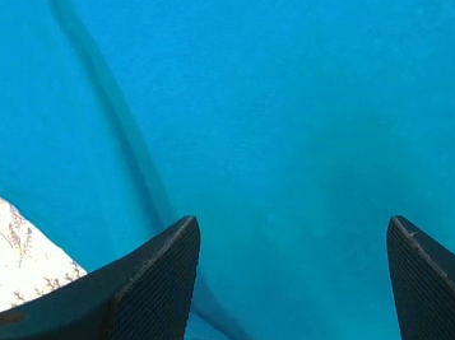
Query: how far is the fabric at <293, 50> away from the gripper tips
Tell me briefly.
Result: About 11.9 centimetres.
